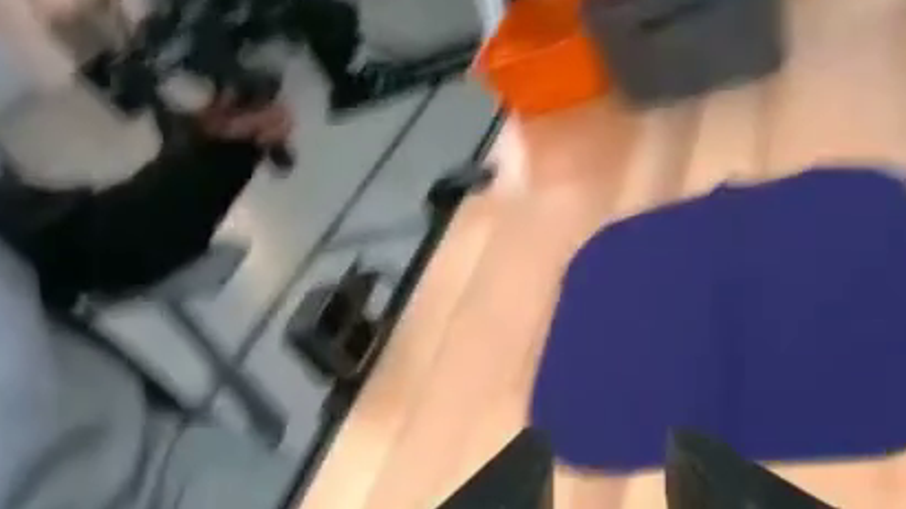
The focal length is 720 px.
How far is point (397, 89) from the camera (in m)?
0.792
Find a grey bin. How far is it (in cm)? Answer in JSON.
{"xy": [682, 5], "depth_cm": 46.0}
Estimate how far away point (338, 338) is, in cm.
41.5
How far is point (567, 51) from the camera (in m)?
0.554
